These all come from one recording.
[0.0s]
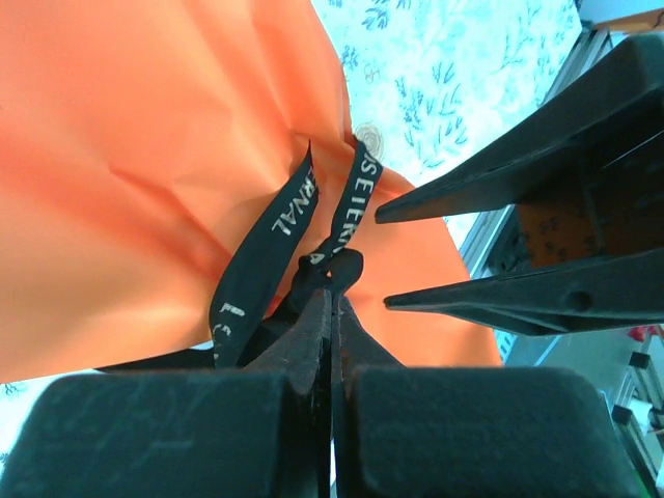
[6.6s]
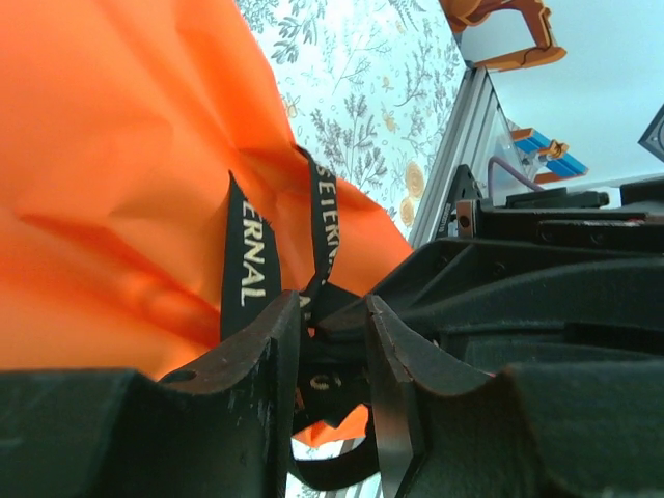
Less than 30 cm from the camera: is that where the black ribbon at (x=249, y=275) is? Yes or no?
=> Yes.
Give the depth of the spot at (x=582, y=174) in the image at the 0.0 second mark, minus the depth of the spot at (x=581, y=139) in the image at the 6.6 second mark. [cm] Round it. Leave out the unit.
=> -50
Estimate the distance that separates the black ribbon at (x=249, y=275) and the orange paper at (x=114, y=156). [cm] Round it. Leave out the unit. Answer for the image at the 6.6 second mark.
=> 7
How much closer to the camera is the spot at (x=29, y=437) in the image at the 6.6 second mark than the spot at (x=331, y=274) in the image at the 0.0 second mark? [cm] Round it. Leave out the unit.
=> 17
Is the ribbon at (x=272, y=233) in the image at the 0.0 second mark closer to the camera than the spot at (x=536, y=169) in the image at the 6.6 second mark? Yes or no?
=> Yes.
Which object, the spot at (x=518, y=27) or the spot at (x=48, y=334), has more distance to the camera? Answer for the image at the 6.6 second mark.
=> spot at (x=518, y=27)
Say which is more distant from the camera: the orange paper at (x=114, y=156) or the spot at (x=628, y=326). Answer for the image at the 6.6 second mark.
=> orange paper at (x=114, y=156)
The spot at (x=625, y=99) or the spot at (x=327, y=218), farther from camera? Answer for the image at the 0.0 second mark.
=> spot at (x=327, y=218)
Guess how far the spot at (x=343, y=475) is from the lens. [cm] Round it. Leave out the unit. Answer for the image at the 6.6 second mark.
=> 15
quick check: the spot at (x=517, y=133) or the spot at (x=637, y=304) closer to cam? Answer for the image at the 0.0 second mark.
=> spot at (x=637, y=304)
